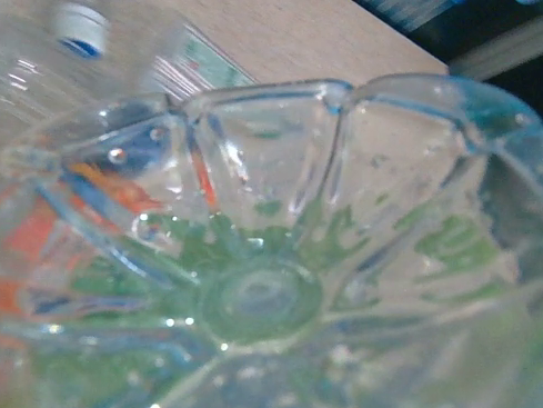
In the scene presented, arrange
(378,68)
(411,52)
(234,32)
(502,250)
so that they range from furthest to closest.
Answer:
(411,52), (378,68), (234,32), (502,250)

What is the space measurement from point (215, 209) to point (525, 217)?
0.127 m

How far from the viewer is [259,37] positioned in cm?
43.6

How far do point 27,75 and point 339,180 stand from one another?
21.9 centimetres

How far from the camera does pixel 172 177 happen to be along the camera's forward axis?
18.2 centimetres

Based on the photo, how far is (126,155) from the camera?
6.94 inches

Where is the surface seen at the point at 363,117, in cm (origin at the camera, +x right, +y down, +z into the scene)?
(3.9, -3.7, 18.4)

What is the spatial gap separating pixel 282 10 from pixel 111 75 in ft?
0.764

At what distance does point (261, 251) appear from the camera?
187 millimetres

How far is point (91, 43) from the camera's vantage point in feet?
0.912

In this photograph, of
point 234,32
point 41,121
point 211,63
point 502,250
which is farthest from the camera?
point 234,32

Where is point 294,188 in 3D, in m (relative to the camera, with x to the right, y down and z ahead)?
(0.010, -0.007, 0.189)

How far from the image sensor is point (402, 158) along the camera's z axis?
0.601ft

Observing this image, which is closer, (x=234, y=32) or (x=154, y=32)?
(x=154, y=32)

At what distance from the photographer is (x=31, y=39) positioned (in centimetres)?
28.9

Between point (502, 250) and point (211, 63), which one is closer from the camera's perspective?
point (502, 250)

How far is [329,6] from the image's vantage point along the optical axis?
0.538 metres

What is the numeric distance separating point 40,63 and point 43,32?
24 mm

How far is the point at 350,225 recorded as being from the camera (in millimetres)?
185

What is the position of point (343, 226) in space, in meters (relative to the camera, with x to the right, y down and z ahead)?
(0.031, 0.010, 0.186)

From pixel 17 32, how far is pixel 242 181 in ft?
0.665

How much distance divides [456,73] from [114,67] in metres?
0.644

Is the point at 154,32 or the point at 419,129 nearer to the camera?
the point at 419,129
